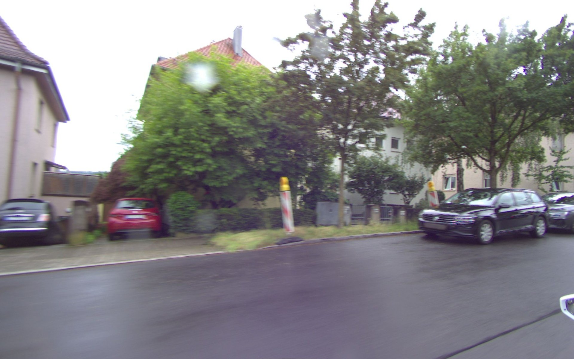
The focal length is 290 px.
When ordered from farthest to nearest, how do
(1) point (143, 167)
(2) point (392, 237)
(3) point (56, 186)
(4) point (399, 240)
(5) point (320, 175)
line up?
(3) point (56, 186) → (5) point (320, 175) → (1) point (143, 167) → (2) point (392, 237) → (4) point (399, 240)

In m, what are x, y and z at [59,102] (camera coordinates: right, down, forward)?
(-13.82, -4.59, 17.72)

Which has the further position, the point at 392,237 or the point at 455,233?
the point at 392,237

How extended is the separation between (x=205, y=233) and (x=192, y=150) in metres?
2.92

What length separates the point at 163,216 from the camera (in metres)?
12.8

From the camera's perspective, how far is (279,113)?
10534 millimetres

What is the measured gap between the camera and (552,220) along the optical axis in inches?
405

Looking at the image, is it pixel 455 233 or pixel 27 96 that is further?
pixel 27 96

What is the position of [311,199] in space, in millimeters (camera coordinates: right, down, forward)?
(1032, 758, 13283)

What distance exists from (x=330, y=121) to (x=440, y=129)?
6.25 m

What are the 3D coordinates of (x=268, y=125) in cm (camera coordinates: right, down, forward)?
(-81, -212, 1161)

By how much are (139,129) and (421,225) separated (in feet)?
33.5

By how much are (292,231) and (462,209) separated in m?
4.69

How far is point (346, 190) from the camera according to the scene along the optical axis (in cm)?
2087

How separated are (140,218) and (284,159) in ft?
18.3

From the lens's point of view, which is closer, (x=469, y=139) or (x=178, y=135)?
(x=178, y=135)

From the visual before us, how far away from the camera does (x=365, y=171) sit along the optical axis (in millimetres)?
17106

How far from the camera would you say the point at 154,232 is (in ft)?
41.1

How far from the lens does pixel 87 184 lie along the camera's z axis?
17534mm

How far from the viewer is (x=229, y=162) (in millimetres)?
11148

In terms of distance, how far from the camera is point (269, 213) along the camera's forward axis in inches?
471

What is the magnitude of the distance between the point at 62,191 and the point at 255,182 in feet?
42.3

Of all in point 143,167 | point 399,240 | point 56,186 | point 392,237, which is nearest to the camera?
point 399,240
